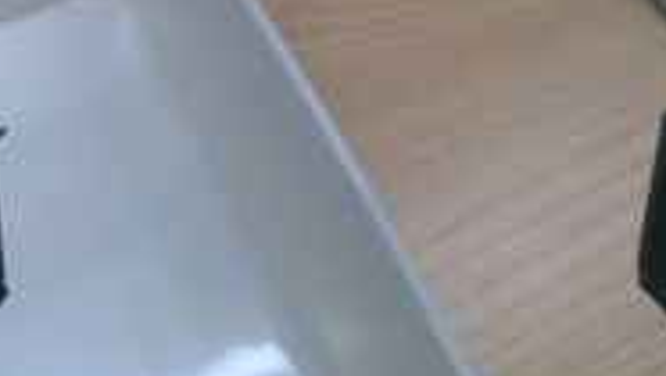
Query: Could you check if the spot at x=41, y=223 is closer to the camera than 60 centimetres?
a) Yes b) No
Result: a)
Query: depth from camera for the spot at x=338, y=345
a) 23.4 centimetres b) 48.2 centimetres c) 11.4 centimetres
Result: a)
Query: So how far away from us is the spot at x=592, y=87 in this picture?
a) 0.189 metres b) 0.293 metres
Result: b)
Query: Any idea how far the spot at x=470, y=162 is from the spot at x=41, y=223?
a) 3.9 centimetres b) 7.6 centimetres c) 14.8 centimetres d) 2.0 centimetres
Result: c)
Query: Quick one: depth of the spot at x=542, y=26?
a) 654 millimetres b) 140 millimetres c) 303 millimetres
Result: c)
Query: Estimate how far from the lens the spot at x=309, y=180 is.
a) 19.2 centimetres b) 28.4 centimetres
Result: a)
